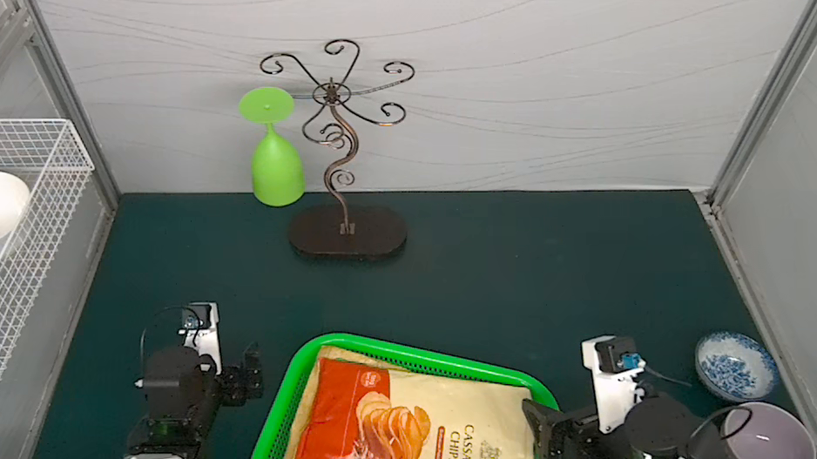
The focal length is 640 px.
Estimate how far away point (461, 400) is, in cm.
84.2
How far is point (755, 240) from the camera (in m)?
1.154
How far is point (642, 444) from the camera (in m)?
0.538
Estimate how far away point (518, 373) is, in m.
0.896
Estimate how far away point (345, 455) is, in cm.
77.7
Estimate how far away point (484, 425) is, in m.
0.821
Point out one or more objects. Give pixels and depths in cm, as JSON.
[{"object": "dark metal ornament stand", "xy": [320, 232], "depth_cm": 117.1}, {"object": "small blue patterned bowl", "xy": [738, 367], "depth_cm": 99.3}, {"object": "green plastic wine glass", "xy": [276, 185], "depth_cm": 98.7}]
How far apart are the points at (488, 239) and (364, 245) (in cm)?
23.3
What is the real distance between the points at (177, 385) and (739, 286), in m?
0.968
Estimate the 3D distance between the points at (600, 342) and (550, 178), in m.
0.667
